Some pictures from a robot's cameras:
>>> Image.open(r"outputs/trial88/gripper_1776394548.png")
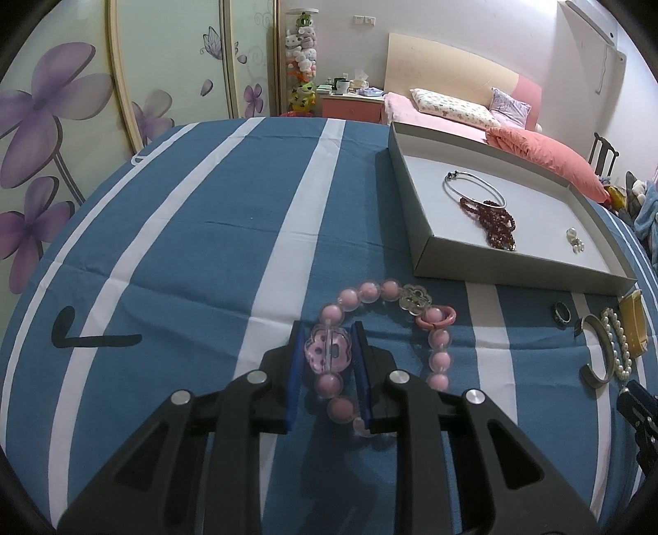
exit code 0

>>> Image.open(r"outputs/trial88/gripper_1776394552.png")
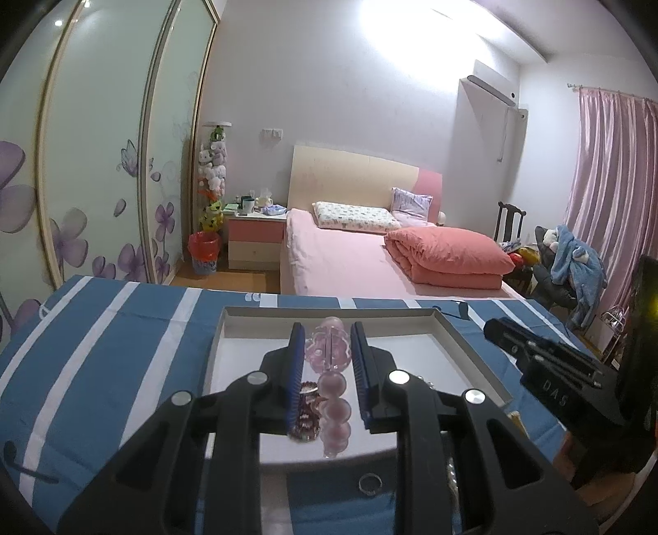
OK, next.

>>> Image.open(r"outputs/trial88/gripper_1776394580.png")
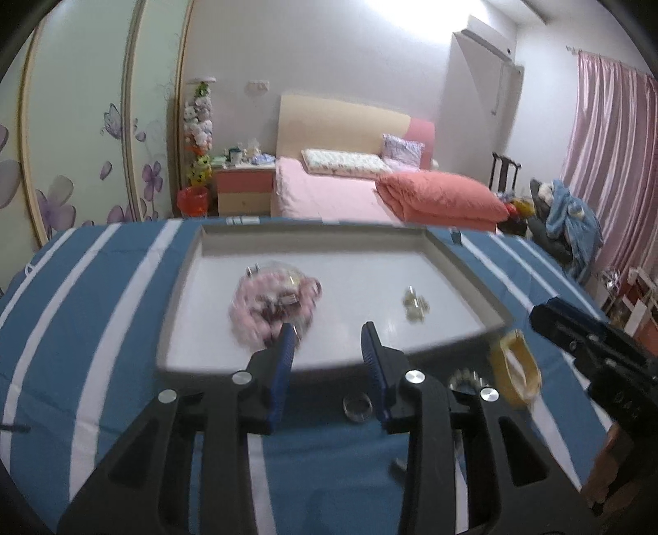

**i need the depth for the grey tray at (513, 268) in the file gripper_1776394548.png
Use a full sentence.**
The grey tray at (513, 268) in the file gripper_1776394548.png lies at roughly 13.5 centimetres from the camera.

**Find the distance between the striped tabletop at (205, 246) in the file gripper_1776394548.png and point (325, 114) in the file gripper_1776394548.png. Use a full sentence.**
The segment joining the striped tabletop at (205, 246) in the file gripper_1776394548.png and point (325, 114) in the file gripper_1776394548.png has a length of 184.9 centimetres.

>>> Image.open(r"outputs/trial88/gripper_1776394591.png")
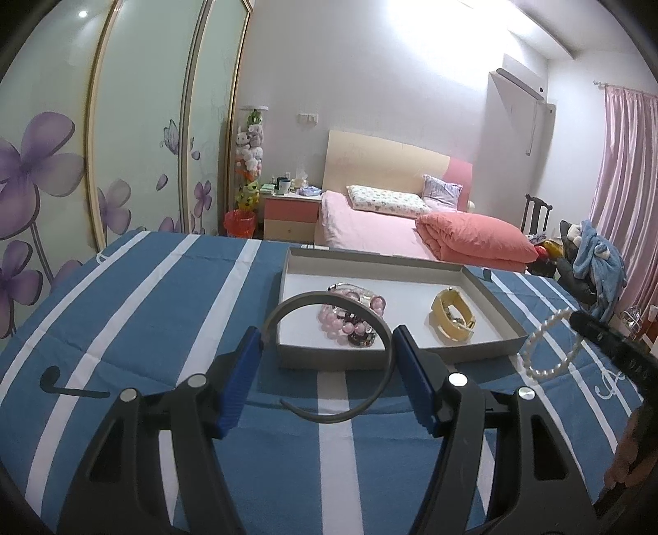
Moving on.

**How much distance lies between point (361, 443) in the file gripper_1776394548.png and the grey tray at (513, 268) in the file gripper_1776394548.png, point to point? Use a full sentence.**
The Euclidean distance from point (361, 443) in the file gripper_1776394548.png to the grey tray at (513, 268) in the file gripper_1776394548.png measures 14.0 centimetres.

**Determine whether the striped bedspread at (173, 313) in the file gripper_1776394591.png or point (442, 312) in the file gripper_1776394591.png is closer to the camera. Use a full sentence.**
Of the striped bedspread at (173, 313) in the file gripper_1776394591.png and point (442, 312) in the file gripper_1776394591.png, the camera is closer to the striped bedspread at (173, 313) in the file gripper_1776394591.png.

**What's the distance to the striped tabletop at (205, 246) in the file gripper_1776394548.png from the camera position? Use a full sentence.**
The striped tabletop at (205, 246) in the file gripper_1776394548.png sits 16.6 centimetres from the camera.

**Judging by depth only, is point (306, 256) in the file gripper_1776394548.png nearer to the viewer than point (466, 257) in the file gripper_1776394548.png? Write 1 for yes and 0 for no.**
0

